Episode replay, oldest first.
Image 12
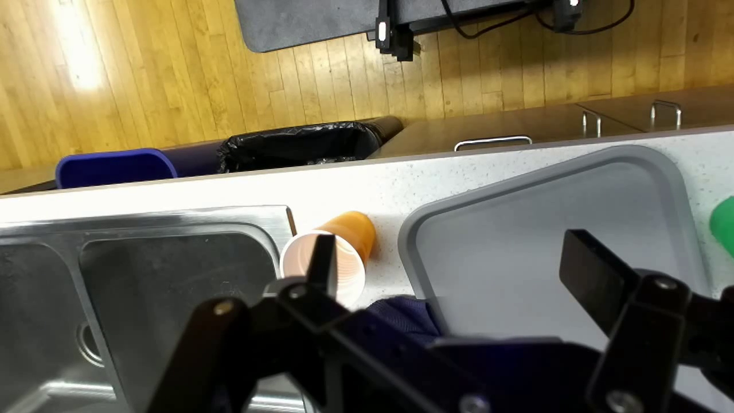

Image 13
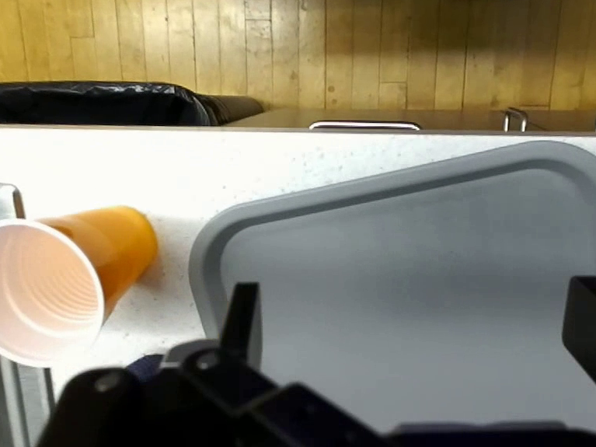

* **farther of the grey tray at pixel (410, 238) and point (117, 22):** Point (117, 22)
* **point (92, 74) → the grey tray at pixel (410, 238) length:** 112.6 cm
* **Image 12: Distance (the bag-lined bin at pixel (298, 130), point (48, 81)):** 135.9 cm
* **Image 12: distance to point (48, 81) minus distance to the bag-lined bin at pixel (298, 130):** 73.0 cm
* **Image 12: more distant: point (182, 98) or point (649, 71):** Point (182, 98)
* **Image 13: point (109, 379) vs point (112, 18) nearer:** Point (109, 379)
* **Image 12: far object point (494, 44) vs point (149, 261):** Point (494, 44)
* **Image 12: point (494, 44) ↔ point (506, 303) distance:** 92.9 cm
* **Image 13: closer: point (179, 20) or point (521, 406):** Point (521, 406)
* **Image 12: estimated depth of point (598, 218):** 45.8 cm
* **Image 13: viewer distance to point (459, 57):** 117.2 cm
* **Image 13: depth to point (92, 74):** 132.0 cm
